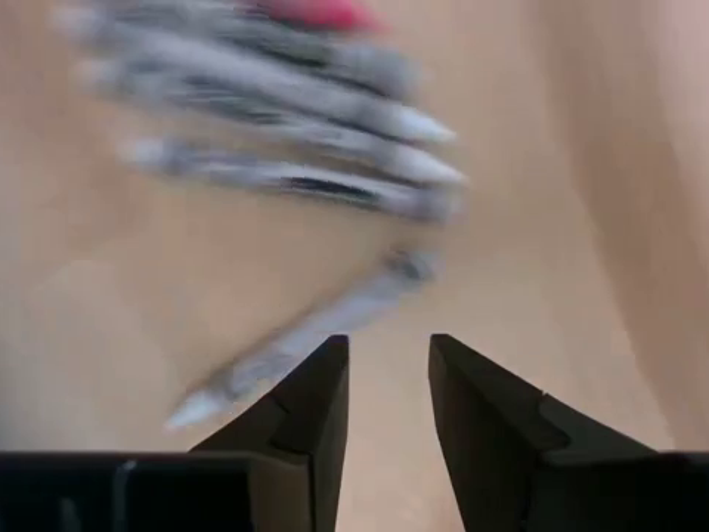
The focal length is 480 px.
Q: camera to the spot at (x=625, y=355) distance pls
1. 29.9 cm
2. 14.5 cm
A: 2.
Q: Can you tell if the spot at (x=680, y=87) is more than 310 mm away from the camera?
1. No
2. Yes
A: 1.
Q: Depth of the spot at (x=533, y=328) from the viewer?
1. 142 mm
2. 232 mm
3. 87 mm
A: 1.
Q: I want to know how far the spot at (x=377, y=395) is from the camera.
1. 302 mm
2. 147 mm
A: 2.
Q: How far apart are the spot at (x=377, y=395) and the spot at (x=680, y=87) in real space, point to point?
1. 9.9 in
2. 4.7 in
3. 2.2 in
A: 2.
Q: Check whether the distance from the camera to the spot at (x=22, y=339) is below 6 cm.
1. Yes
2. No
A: 2.
